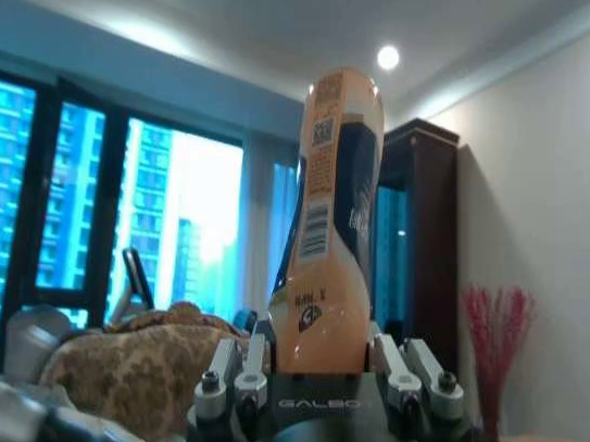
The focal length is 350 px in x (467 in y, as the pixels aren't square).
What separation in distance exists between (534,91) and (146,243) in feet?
10.443

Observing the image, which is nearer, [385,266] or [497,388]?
[497,388]

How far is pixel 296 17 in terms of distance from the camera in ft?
8.032

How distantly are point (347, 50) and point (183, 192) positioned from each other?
1.889 m

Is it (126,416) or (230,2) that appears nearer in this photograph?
(126,416)

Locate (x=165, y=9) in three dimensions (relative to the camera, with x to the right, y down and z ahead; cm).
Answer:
(-91.1, -112.3, 246.9)

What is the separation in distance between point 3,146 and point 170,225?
54.59 inches

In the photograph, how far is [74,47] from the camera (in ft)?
8.323

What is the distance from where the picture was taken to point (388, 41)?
8.358ft

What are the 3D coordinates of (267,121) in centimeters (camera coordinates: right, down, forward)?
(-25.1, -70.1, 327.0)

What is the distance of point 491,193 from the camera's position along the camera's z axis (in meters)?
2.267

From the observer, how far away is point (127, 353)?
4.300 feet

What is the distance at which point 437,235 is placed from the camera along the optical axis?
2.373 m

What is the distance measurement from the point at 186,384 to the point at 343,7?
1944mm

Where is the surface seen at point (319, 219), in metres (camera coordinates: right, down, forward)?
(0.013, -0.001, 0.187)

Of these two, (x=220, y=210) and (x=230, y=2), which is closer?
(x=230, y=2)

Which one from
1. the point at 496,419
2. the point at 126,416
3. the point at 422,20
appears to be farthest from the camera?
the point at 422,20

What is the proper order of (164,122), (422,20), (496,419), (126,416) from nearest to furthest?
(126,416), (496,419), (422,20), (164,122)

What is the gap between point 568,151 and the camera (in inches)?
74.08

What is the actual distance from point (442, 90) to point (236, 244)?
2182 mm

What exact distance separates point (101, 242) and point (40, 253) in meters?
0.453

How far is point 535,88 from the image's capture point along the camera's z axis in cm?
207.9

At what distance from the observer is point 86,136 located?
3182 mm
